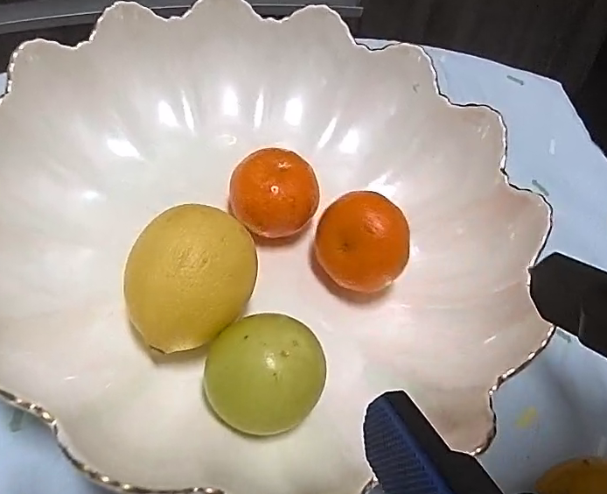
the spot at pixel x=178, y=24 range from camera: 29.5 centimeters.
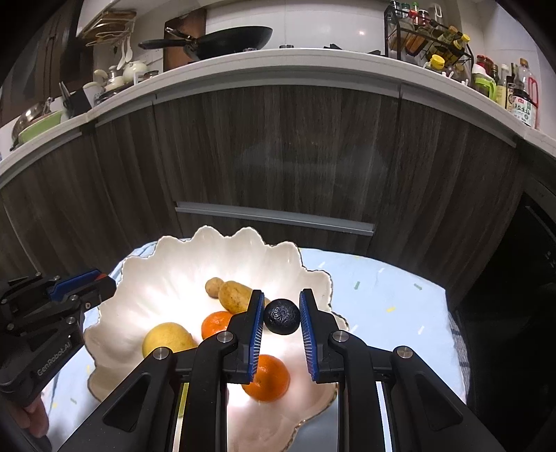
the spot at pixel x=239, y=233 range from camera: 28.3 centimeters.
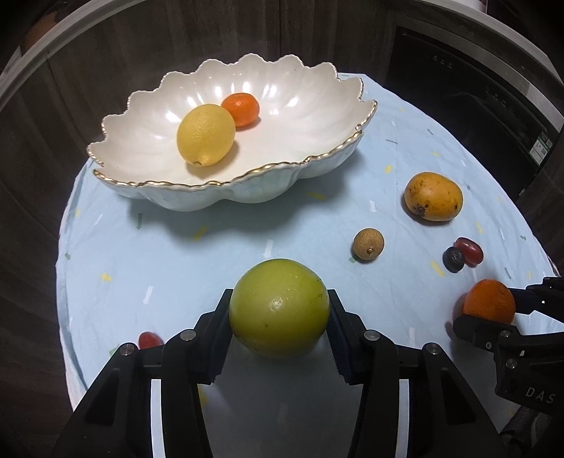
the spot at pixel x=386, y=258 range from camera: 14.8 centimeters.
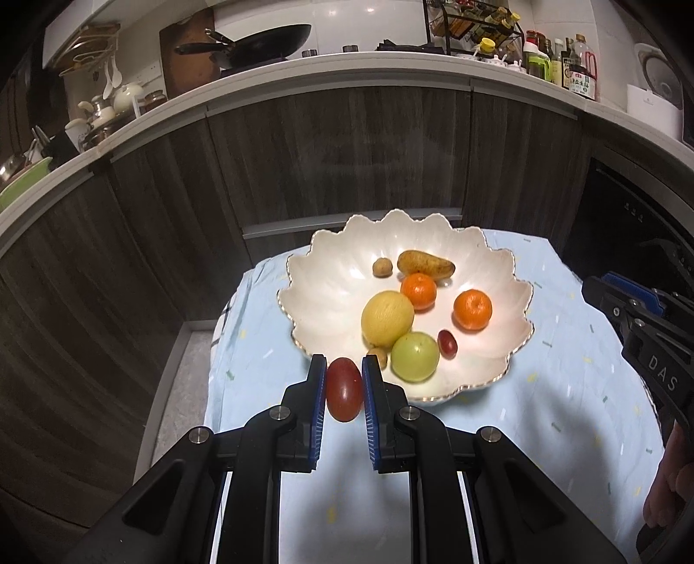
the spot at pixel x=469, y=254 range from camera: 33.9 centimeters.
